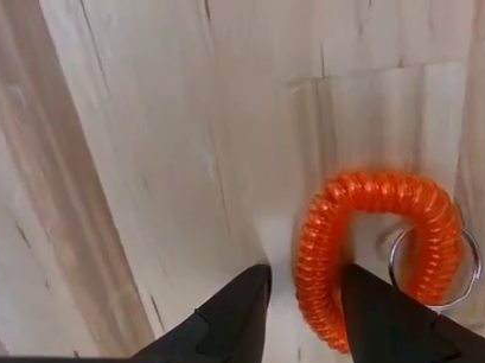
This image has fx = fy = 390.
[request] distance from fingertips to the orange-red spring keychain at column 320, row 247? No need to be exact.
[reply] 0.03 m.
